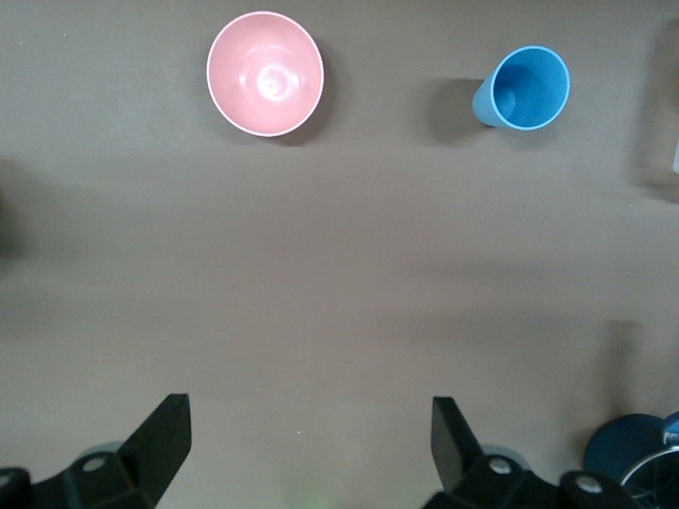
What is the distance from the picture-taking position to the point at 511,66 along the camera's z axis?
0.472 meters

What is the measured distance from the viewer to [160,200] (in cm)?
55.7

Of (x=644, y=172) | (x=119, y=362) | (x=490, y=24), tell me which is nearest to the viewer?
(x=490, y=24)

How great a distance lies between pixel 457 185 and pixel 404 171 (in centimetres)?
7.4

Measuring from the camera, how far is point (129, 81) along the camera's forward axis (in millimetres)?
526

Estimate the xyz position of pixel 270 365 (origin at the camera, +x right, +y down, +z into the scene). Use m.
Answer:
(-0.107, 0.162, 0.609)

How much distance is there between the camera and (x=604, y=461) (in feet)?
1.931

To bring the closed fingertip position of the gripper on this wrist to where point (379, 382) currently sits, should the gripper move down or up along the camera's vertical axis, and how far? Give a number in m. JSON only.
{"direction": "down", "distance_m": 0.129}

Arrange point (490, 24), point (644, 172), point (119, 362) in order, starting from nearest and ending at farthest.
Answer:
point (490, 24), point (644, 172), point (119, 362)

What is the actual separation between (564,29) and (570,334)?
16.26 inches

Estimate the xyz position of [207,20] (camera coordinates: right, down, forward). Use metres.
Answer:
(-0.169, -0.296, 0.510)

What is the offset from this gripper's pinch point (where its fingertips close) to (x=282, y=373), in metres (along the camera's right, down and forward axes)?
(-0.078, 0.116, 0.448)

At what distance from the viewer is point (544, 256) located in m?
0.572

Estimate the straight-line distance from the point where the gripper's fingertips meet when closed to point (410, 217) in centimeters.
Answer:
42.6

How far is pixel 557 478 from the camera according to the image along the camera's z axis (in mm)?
647

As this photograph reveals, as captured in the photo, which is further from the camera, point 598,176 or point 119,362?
point 119,362

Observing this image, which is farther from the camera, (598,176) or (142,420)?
(142,420)

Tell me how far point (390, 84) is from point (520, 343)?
16.06 inches

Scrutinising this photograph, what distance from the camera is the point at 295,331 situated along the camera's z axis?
23.51 inches

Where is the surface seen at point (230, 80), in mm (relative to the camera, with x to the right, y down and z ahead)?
(-136, -215, 499)

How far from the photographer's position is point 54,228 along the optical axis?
56.6 centimetres

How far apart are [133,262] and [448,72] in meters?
0.497

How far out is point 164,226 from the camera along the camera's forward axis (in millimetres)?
564

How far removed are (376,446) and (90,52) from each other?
26.85 inches

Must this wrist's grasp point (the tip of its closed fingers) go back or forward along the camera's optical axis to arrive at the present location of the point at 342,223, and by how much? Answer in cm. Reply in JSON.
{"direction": "forward", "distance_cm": 40.0}

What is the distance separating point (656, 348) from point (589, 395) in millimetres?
117

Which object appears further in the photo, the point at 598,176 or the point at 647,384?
the point at 647,384
